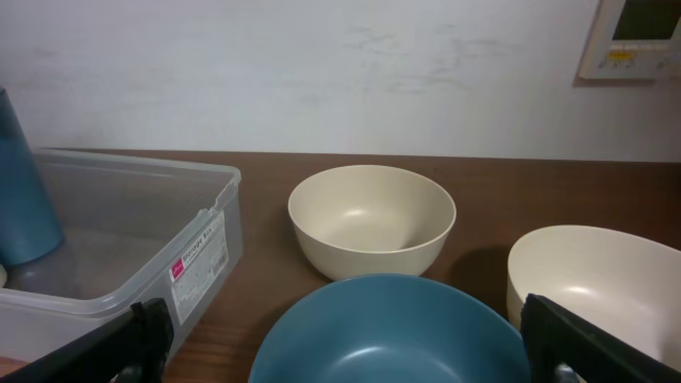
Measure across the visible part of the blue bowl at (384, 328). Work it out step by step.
Physical span ≈ 15.2 cm
Edge pixels: (272, 328), (513, 328)
Span in the image = 513 - 272 = 241 px
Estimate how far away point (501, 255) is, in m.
0.39
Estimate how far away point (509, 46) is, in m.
0.54
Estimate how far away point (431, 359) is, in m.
0.25
